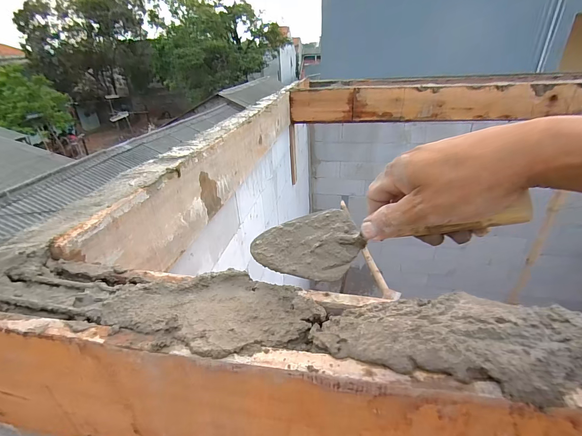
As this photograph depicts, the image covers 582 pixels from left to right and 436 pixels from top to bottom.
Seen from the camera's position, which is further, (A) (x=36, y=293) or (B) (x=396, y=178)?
(A) (x=36, y=293)

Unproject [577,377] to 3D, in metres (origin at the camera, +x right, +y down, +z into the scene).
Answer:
(0.214, 0.119, 0.226)

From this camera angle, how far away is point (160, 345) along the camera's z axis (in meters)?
0.263

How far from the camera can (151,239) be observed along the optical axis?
2.018 feet

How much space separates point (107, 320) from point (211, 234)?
0.634 meters

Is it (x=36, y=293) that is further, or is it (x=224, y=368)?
(x=36, y=293)

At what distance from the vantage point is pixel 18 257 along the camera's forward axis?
1.285 feet

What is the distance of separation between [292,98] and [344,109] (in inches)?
13.42

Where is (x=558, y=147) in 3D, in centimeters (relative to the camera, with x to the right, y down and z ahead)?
(15.1, -4.0, 17.1)

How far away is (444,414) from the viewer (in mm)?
232

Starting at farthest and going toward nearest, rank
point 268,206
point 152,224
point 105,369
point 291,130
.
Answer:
point 291,130 → point 268,206 → point 152,224 → point 105,369

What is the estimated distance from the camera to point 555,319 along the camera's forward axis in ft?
0.883

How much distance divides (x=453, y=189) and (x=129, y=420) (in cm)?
39.4

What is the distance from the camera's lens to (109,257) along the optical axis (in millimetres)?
506

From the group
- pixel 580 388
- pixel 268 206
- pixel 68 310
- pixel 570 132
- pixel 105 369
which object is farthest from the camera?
pixel 268 206

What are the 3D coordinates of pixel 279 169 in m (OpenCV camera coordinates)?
(-0.069, -0.298, 1.876)

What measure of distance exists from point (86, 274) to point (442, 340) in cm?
41.3

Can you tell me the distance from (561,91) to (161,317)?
223.1cm

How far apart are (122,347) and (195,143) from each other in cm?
75.9

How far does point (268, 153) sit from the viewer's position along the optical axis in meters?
1.570

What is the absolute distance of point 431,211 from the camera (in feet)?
0.724

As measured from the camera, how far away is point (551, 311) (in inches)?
11.01

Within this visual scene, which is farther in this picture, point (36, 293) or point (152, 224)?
point (152, 224)
